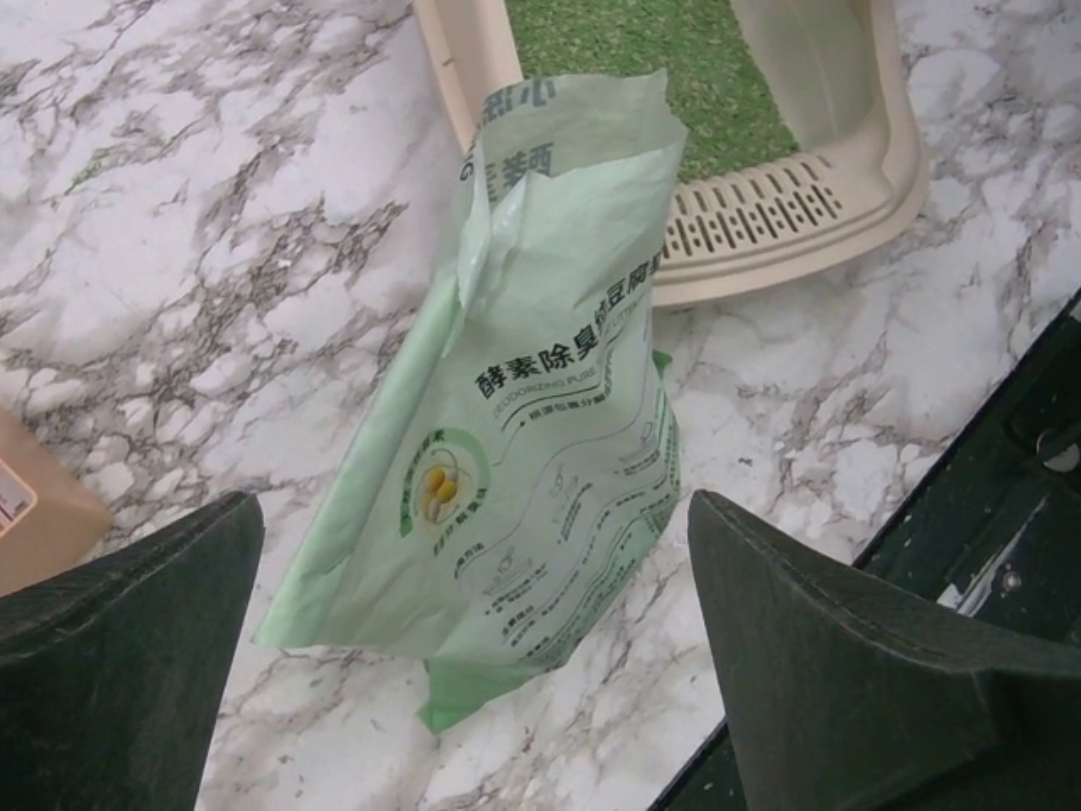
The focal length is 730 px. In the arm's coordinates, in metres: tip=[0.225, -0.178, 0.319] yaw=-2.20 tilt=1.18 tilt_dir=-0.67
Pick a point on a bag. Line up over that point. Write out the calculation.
Bag: pixel (499, 506)
Spot straight below the gripper: (457, 570)
Error right in the image: about 0.016 m
Error up in the image: about 0.024 m
Image right, in the arm's axes = (cos(yaw), sin(yaw)) = (cos(-2.20), sin(-2.20)) = (-0.589, -0.808)
Image up, in the arm's axes = (-sin(yaw), cos(yaw)) = (0.808, -0.589)
Move = error right * image right + error up * image up = 0.016 * (-0.589, -0.808) + 0.024 * (0.808, -0.589) = (0.010, -0.027) m
Target = tip + move = (0.225, -0.178) + (0.010, -0.027) = (0.235, -0.205) m
Distance to move = sqrt(0.010^2 + (-0.027)^2) = 0.029 m
Lined up already (within 0.02 m)? 0.029 >= 0.02, so no
